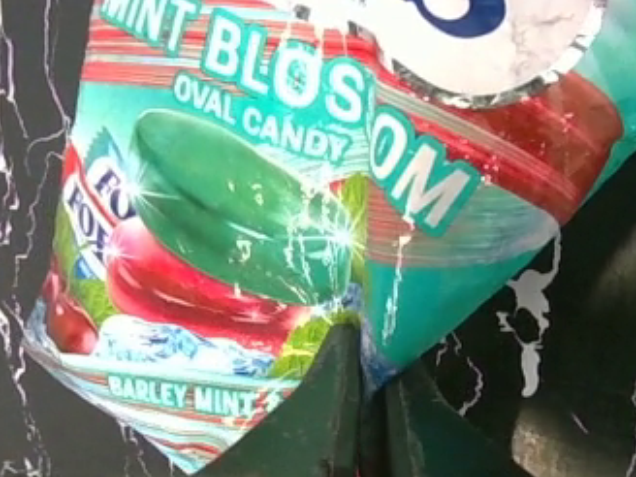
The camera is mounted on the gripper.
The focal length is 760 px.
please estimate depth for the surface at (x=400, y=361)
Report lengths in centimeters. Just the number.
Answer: 12.2
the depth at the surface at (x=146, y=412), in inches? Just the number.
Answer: 7.0
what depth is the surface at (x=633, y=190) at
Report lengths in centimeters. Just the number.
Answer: 13.9
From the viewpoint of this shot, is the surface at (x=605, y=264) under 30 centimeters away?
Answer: Yes
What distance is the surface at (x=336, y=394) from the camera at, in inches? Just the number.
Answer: 4.4
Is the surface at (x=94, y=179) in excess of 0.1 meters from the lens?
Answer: Yes
